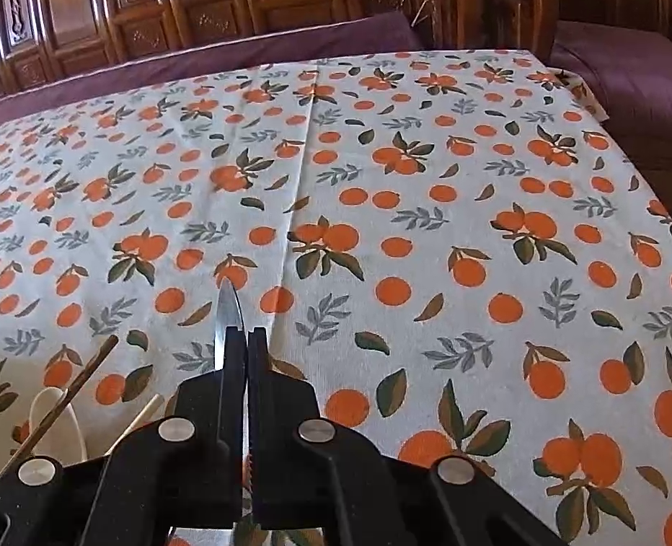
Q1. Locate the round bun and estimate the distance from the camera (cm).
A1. There isn't a round bun in this view.

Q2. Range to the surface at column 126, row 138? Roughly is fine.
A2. Seen from the camera, the surface at column 126, row 138 lies at a depth of 45 centimetres.

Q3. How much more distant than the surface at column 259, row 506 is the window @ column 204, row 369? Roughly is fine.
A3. I can't find the window in this picture.

